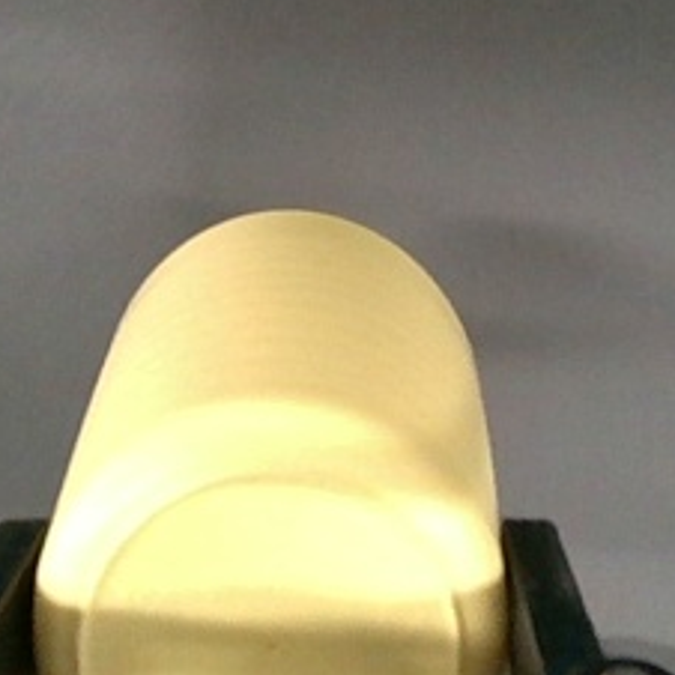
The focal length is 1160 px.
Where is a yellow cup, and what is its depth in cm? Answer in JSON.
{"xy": [270, 589], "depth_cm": 13.3}
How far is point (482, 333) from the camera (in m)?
0.291
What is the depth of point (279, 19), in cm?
28.0
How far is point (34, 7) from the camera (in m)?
0.281
